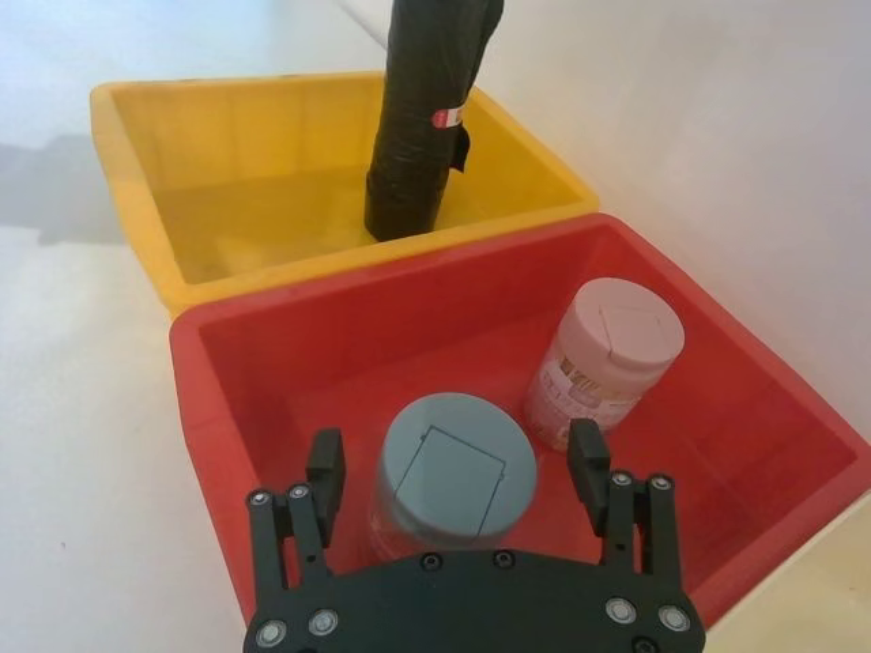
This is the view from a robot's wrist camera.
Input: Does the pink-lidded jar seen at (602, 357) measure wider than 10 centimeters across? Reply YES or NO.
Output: NO
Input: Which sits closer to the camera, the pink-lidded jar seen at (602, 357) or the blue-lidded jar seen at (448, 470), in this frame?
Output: the blue-lidded jar
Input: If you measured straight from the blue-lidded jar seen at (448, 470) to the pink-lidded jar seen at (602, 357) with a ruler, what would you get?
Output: 0.088 meters
